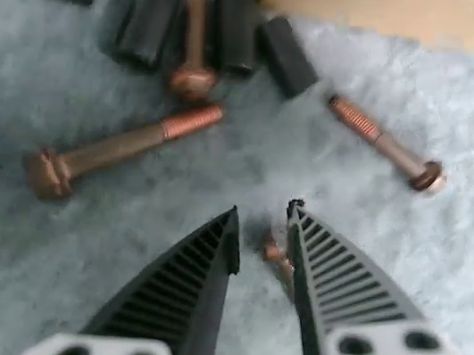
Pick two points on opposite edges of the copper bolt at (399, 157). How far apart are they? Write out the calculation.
Physical size: about 6.9 cm
Edge pixels: (335, 113), (442, 187)
Size in pixels = sqrt((442 - 335)^2 + (187 - 113)^2) = 130 px
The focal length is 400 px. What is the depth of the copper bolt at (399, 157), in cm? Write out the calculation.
Depth = focal length * physical size / size in pixels = 400 * 6.9 / 130 = 21.2 cm
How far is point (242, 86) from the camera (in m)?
0.18
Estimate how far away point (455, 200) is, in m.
0.23
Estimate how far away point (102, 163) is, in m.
0.14
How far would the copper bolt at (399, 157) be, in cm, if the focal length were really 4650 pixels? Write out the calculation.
Depth = focal length * physical size / size in pixels = 4650 * 6.9 / 130 = 246.8 cm
